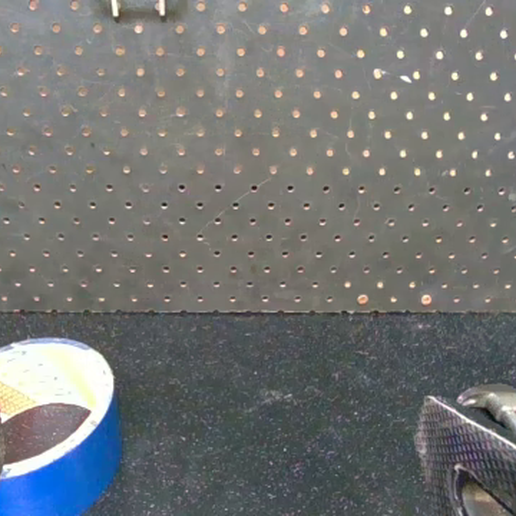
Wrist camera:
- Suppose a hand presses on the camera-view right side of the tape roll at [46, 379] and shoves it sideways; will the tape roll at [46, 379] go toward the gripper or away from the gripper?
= away from the gripper
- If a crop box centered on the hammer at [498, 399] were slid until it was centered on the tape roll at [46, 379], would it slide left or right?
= left
